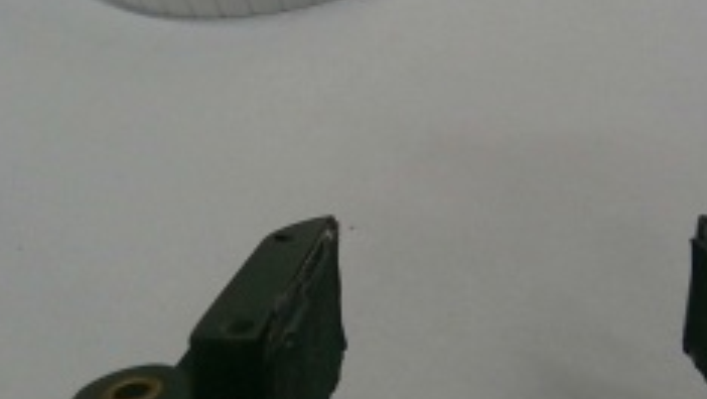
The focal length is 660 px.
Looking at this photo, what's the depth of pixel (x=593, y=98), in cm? 17.5 cm
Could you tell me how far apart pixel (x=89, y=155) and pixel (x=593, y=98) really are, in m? 0.142 m
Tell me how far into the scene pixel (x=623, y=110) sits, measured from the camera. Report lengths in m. 0.170 m
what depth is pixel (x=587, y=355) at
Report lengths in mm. 131 mm
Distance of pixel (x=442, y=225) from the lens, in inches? 6.3 in
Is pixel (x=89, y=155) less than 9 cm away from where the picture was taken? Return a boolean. false
